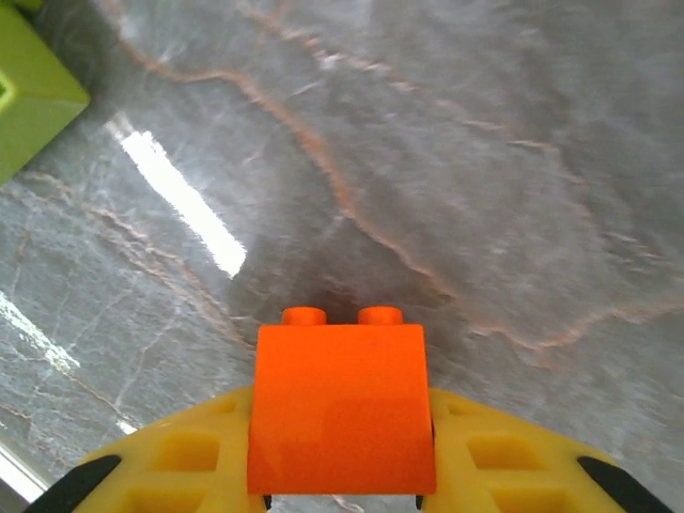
With the orange lego seen at [340, 412] as zero, what's the depth of the spot at pixel [48, 244] in centimetres? Just the number.
2.2
Please determine whether the spot at pixel [455, 449] is closer to the camera than the spot at pixel [483, 248]. Write 1 for yes and 0 for no.
1
From where this photo was taken, how far away is the spot at pixel [601, 325] in centimetres? Just the number.
9.7
Could you estimate how far the spot at pixel [290, 159] is from the camera in centimetres? Just the number.
8.8
please estimate depth for the spot at pixel [446, 222]
[centimetres] Just the number.
9.1
How far would I have to move to get from the orange lego seen at [340, 412] to the spot at pixel [455, 449] in a straight line in centimetres? Just the number.
2.0
Judge whether the spot at pixel [406, 234] lies more than 20 centimeters away from the camera. Write 1 for yes and 0 for no.
0
what is distance between the spot at pixel [446, 222] and the spot at pixel [48, 244]
[centimetres] Just the number.
9.0
